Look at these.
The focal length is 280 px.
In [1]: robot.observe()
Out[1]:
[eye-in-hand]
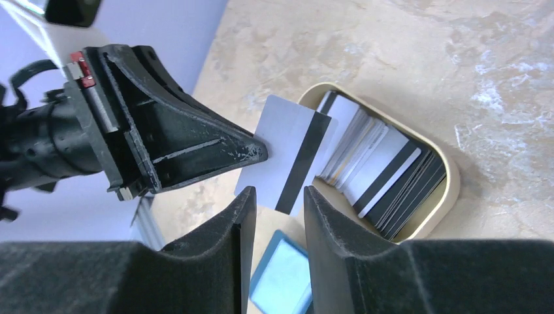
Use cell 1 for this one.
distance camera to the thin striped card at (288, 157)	0.21 metres
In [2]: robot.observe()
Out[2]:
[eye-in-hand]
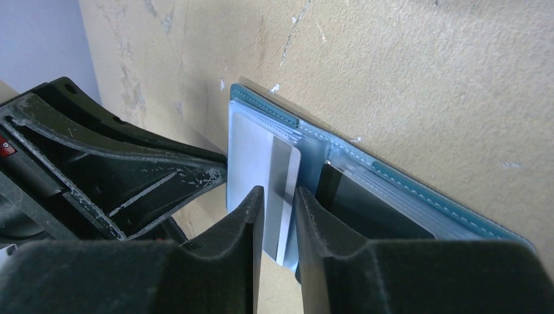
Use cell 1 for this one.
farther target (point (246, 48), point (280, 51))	point (246, 48)
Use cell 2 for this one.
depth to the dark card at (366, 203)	0.12 metres
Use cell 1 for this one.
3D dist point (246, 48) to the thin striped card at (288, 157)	0.37 metres
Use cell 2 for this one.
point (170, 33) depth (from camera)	0.23 metres
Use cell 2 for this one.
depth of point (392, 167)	0.11 metres
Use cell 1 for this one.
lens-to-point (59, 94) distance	0.19 metres
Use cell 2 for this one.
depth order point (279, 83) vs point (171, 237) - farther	point (171, 237)
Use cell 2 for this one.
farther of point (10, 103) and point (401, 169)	point (10, 103)
